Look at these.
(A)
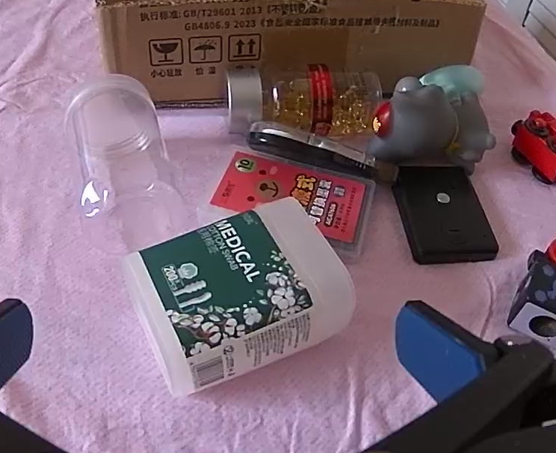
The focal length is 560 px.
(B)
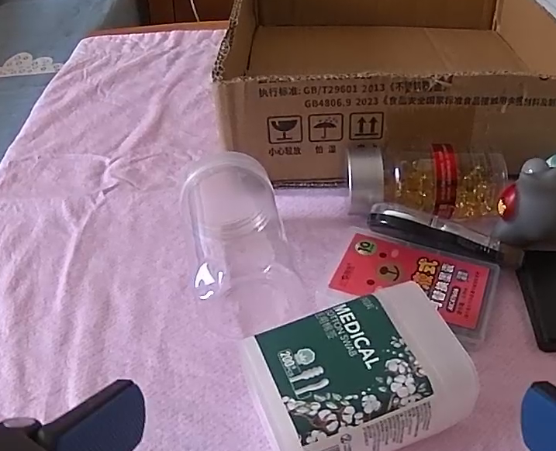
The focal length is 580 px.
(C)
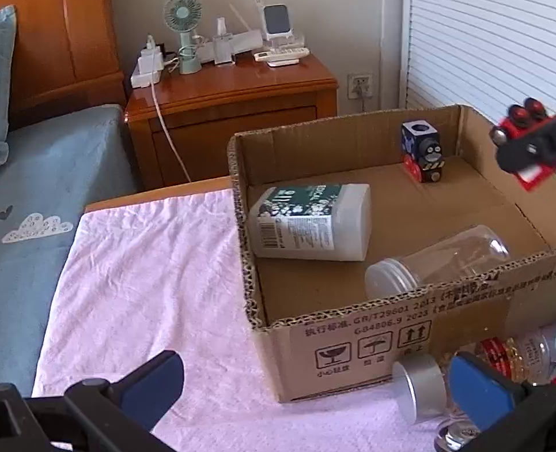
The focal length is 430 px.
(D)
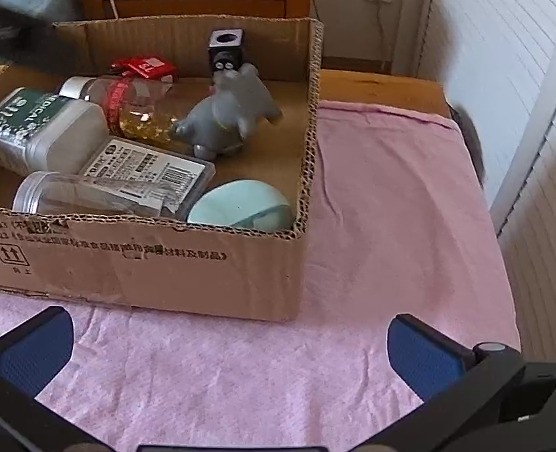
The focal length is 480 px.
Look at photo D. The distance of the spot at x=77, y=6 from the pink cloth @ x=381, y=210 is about 852 mm.
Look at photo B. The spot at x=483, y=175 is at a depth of 308 mm.
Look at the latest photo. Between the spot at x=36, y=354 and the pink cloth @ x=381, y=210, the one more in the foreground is the spot at x=36, y=354.
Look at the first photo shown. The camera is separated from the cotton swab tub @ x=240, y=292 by 217 mm.
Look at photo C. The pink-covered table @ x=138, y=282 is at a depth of 351 mm.
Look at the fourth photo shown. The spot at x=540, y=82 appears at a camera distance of 615 mm.
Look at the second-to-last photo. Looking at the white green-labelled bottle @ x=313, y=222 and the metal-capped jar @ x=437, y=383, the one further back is the white green-labelled bottle.
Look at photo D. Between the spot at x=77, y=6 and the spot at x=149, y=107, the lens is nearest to the spot at x=149, y=107.
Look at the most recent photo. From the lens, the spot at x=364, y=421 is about 238 mm away.
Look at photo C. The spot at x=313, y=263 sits 321 mm from the camera.
